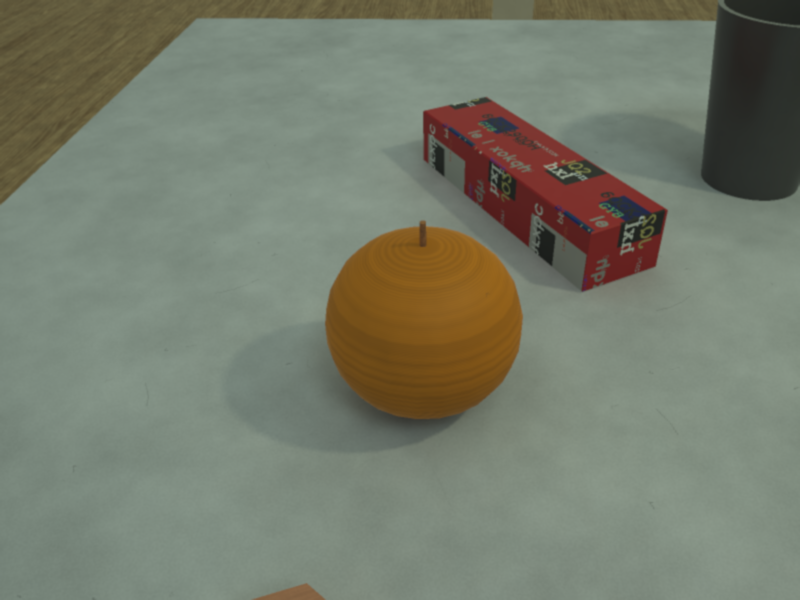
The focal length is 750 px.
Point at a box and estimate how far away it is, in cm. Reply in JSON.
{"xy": [544, 192], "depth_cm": 39.2}
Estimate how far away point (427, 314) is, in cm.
26.7
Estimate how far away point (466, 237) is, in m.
0.297
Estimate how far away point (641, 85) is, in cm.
60.2
